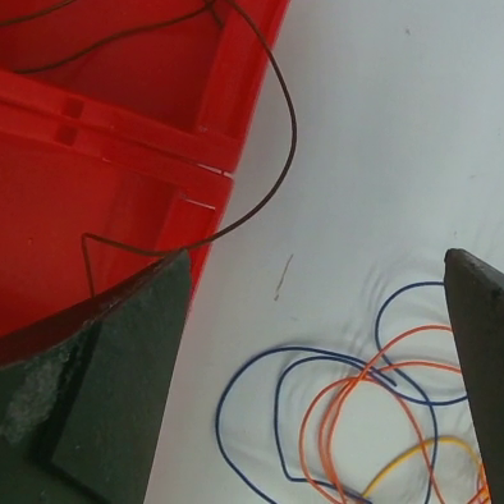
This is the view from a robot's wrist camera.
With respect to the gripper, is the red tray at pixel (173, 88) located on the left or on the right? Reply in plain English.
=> Looks like left.
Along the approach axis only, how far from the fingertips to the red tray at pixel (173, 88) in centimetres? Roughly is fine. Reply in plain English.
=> 13 centimetres more.
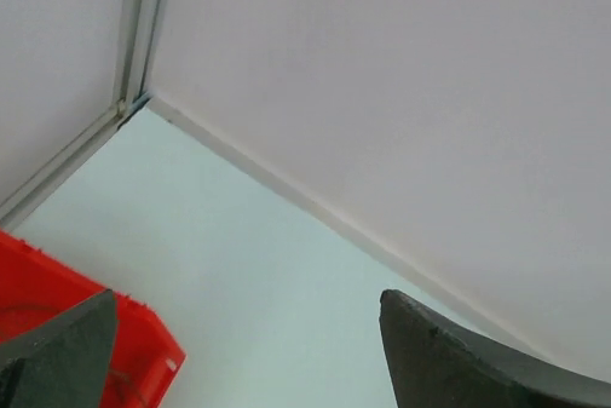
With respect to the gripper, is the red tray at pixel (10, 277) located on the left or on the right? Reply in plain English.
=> Looks like left.
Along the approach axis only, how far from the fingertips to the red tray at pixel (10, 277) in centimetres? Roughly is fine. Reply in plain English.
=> 13 centimetres more.
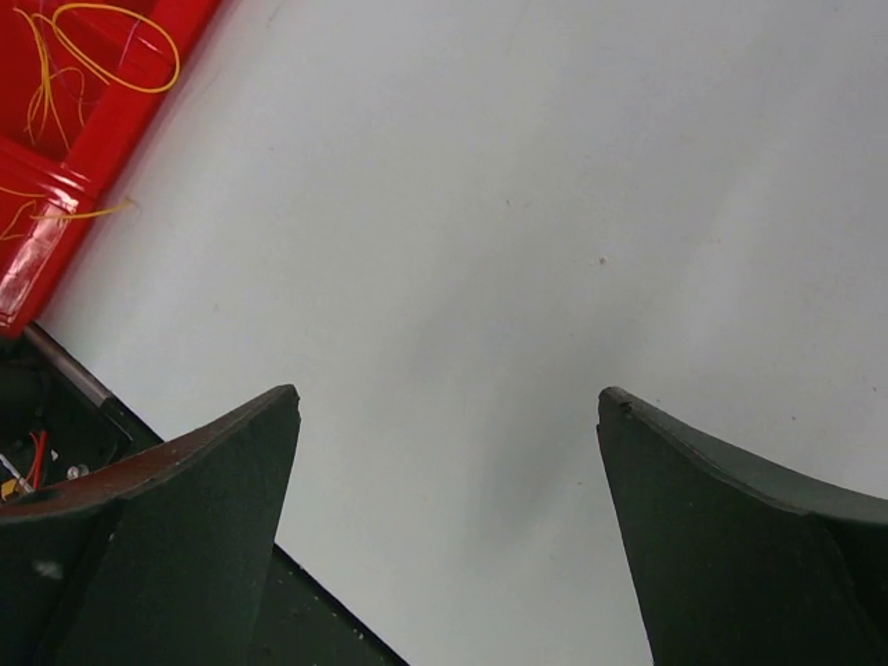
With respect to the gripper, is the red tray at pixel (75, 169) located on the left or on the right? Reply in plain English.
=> Looks like left.
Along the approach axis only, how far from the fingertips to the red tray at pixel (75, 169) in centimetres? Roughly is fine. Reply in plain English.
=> 26 centimetres more.
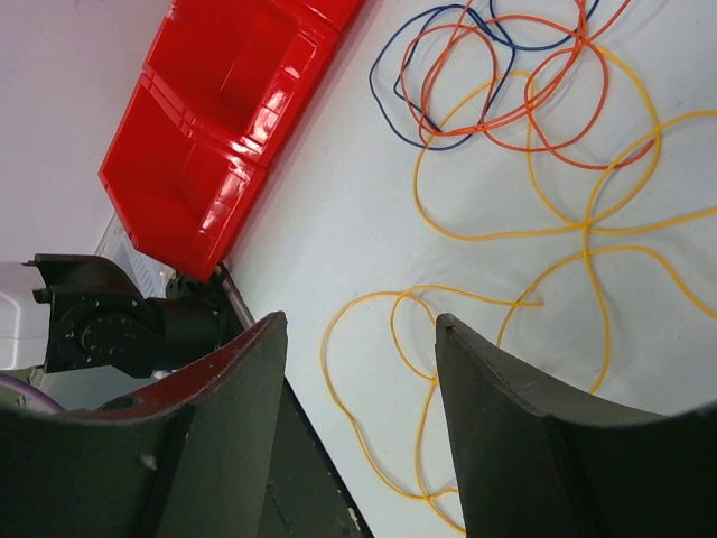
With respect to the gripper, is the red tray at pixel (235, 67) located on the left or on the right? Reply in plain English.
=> Looks like left.
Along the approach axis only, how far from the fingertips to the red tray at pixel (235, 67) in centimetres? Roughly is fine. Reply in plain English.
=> 38 centimetres more.
